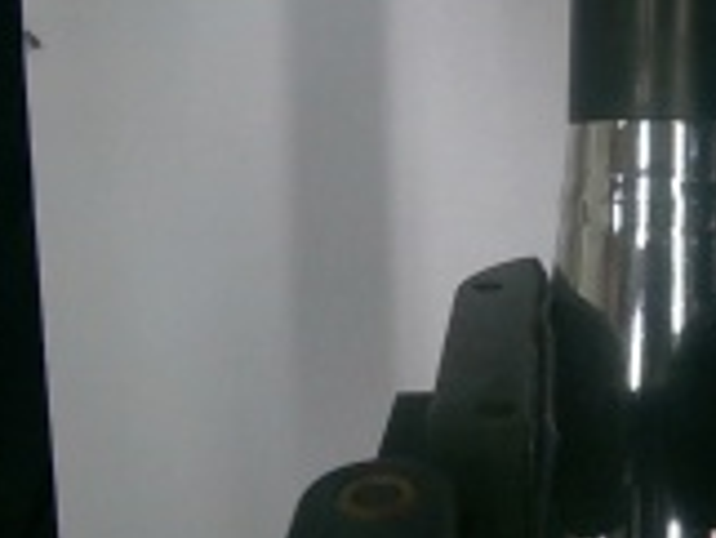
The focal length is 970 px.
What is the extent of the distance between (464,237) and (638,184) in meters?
0.112

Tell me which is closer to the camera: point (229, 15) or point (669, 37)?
point (669, 37)

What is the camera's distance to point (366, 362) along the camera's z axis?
191mm

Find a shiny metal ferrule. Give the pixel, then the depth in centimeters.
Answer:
(642,215), 7.4 centimeters

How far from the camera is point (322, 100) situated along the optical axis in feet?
0.611

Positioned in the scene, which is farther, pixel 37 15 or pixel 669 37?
pixel 37 15

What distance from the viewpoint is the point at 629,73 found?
0.073 metres

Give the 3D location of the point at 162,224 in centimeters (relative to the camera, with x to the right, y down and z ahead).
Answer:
(-3.5, -0.8, 19.3)

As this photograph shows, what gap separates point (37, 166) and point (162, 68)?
3.0 centimetres

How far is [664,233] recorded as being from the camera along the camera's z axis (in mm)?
73

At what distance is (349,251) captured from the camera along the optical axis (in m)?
0.189

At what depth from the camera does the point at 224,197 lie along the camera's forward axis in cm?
19.1

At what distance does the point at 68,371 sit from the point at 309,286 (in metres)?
0.048

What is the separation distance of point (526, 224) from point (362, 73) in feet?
0.138

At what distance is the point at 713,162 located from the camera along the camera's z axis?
73mm

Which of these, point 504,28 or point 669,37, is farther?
point 504,28

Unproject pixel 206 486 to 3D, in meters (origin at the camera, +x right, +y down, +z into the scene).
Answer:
(-0.028, 0.042, 0.197)

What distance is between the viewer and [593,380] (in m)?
0.076
